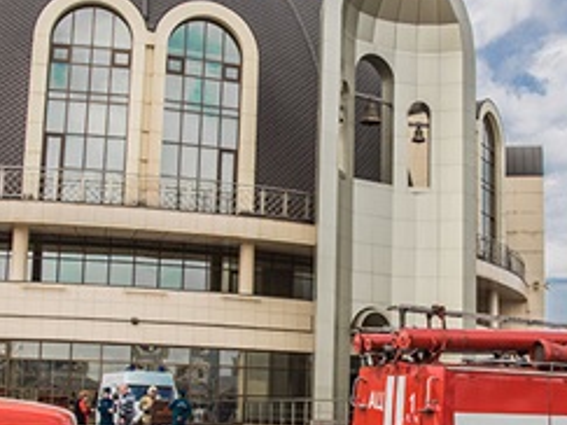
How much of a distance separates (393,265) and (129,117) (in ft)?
37.4

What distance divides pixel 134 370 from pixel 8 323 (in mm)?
5002

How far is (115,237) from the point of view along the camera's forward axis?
3495 centimetres

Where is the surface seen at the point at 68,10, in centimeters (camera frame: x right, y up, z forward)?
(-783, 736, 3659)

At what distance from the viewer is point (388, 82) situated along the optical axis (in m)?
32.8

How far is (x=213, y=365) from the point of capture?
3445cm

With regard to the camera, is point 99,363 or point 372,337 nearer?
point 372,337

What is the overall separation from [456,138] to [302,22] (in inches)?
498

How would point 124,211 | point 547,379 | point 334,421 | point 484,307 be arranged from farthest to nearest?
point 484,307 → point 124,211 → point 334,421 → point 547,379

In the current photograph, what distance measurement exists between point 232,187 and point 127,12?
24.5 ft

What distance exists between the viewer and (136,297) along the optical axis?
34.0m

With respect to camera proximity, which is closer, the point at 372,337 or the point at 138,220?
the point at 372,337

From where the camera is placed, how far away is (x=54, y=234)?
3469cm

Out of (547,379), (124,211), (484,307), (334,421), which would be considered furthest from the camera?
(484,307)

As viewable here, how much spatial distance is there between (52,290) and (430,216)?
13.0 meters

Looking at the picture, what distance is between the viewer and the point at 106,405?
2680cm

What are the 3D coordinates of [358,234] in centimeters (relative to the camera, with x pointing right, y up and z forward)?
(237, -71, 3090)

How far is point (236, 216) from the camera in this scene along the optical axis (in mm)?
34935

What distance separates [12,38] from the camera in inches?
1487

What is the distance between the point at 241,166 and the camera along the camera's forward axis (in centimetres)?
3664

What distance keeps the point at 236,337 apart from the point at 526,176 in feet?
72.0

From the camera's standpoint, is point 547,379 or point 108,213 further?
point 108,213

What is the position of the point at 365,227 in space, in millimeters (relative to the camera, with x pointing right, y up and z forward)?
(2603, -490, 31072)
